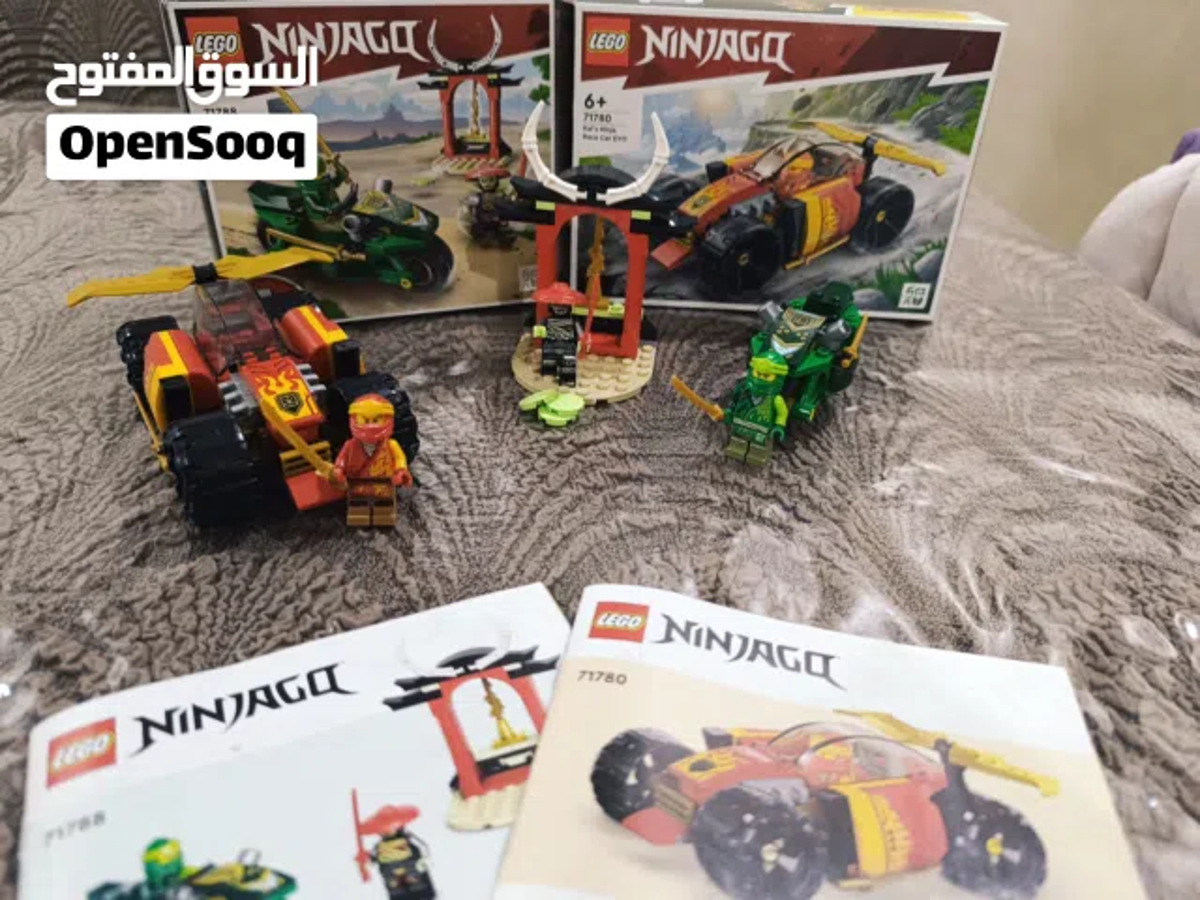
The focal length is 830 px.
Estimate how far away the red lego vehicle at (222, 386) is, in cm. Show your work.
Edge pixels: (68, 294), (395, 520)
Actual size ≈ 14.2 cm
Apparent size = √((395 - 68)² + (520 - 294)²) = 397 px
Distance from the camera = focal length · actual size / apparent size = 830 · 14.2 / 397 = 29.7 cm
